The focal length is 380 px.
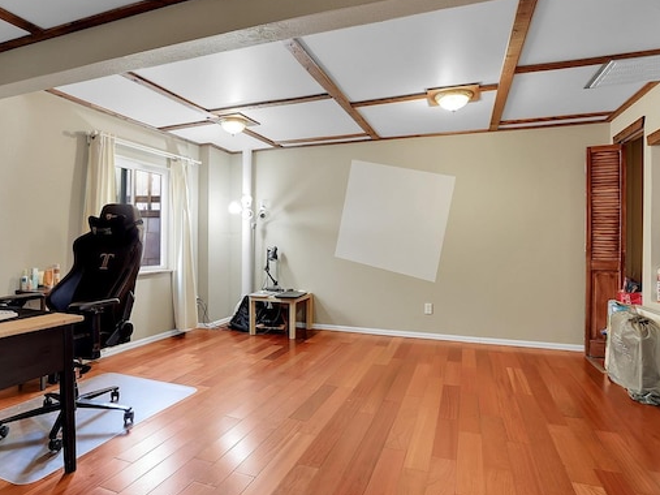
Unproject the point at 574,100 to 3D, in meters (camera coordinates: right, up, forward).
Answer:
(2.24, 1.34, 3.70)

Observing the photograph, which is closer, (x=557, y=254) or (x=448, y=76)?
(x=448, y=76)

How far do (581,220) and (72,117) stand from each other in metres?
5.38

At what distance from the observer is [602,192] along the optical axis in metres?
4.13

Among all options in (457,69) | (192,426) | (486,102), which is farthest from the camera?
(486,102)

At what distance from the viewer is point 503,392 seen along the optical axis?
3139 millimetres

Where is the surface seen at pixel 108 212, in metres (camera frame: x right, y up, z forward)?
(-1.63, 0.25, 2.74)

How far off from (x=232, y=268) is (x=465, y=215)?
335 centimetres

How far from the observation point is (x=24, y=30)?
2.36m

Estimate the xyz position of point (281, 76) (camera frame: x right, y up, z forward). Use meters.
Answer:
(-0.38, 1.33, 3.01)

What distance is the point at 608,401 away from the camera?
298 centimetres

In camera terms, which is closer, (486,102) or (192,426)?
(192,426)

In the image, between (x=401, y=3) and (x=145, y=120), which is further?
(x=145, y=120)

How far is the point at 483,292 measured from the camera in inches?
184

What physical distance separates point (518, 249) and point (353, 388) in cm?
269

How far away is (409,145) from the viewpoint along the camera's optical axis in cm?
494

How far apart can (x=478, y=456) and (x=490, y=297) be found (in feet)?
9.01

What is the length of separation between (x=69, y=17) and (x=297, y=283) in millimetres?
3852

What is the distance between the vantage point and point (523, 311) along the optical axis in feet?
14.9

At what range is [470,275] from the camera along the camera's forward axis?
474 cm

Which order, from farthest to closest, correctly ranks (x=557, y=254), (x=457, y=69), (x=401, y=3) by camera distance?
(x=557, y=254), (x=457, y=69), (x=401, y=3)

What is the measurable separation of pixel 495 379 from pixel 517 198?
2.20 m

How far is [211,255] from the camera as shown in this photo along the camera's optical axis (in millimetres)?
5324
